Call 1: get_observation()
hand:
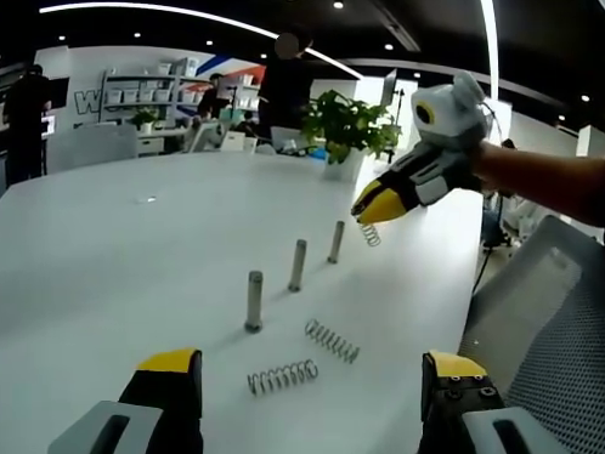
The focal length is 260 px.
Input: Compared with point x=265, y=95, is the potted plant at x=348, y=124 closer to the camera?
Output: Yes.
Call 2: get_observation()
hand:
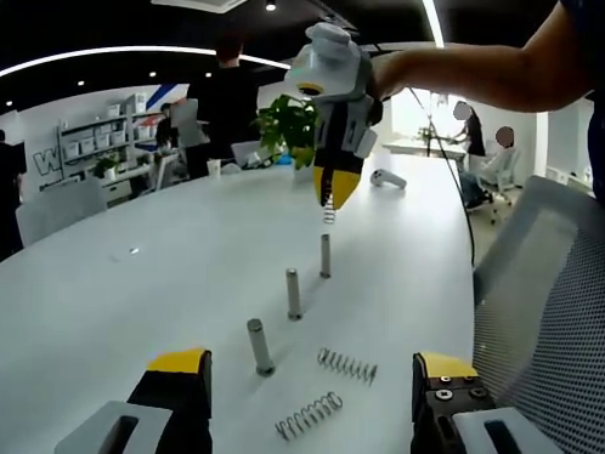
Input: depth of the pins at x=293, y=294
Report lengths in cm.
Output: Looking through the camera, the pins at x=293, y=294 are about 25.5 centimeters away.
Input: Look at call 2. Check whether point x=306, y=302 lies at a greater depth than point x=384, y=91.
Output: Yes.
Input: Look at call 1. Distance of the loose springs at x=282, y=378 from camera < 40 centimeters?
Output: Yes.
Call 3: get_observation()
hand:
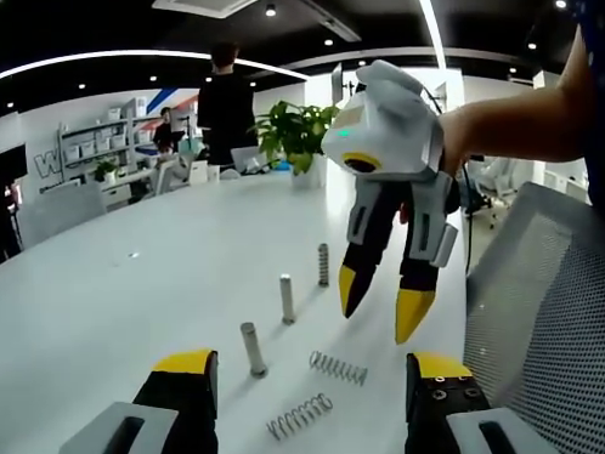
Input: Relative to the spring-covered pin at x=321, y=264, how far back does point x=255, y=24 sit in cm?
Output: The front-to-back separation from the spring-covered pin at x=321, y=264 back to point x=255, y=24 is 302.7 centimeters.
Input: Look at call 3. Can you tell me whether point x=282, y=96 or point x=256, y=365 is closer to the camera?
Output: Between point x=282, y=96 and point x=256, y=365, the one closer to the camera is point x=256, y=365.
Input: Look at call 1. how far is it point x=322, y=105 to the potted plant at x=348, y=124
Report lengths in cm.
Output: A string stretched from point x=322, y=105 to the potted plant at x=348, y=124 would measure 11.7 centimeters.
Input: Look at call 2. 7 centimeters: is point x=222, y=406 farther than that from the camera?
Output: Yes.
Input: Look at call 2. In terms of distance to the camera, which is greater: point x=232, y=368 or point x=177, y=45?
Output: Checking point x=232, y=368 against point x=177, y=45, the farther from the camera turns out to be point x=177, y=45.
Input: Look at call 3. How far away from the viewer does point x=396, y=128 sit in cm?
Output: From the lens, point x=396, y=128 is about 14.7 centimeters away.
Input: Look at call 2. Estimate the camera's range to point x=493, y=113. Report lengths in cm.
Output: The scene depth at point x=493, y=113 is 342.5 centimeters.
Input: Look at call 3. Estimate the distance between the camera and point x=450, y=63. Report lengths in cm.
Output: Relative to the camera, point x=450, y=63 sits at a depth of 386.4 centimeters.
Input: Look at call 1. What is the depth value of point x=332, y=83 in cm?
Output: The range from the camera to point x=332, y=83 is 584.0 centimeters.
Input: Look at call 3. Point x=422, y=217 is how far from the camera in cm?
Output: Point x=422, y=217 has a depth from the camera of 17.5 centimeters.
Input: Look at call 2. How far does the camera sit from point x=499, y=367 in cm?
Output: Measured from the camera, point x=499, y=367 is 15.5 centimeters away.
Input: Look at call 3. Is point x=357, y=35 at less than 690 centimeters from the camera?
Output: Yes.
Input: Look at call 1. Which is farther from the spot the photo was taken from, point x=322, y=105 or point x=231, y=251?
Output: Between point x=231, y=251 and point x=322, y=105, the one that lies farther from the camera is point x=322, y=105.
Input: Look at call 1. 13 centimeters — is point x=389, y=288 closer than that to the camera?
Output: No.
